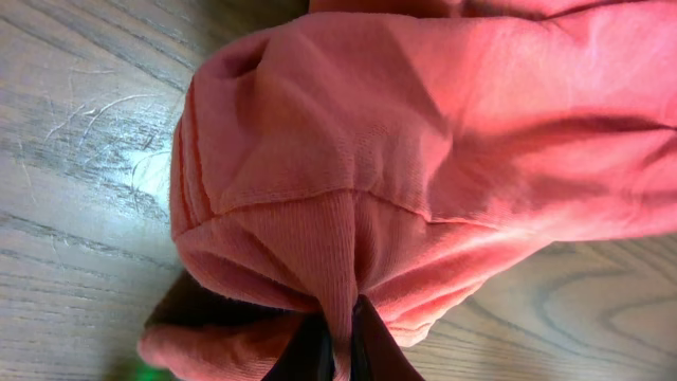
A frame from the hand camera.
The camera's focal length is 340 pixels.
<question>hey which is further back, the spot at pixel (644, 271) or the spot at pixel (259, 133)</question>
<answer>the spot at pixel (644, 271)</answer>
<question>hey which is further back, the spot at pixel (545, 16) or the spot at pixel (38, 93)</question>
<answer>the spot at pixel (545, 16)</answer>
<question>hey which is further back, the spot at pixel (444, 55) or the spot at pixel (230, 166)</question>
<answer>the spot at pixel (444, 55)</answer>
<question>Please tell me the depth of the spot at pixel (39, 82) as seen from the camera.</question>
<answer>12.3 centimeters</answer>
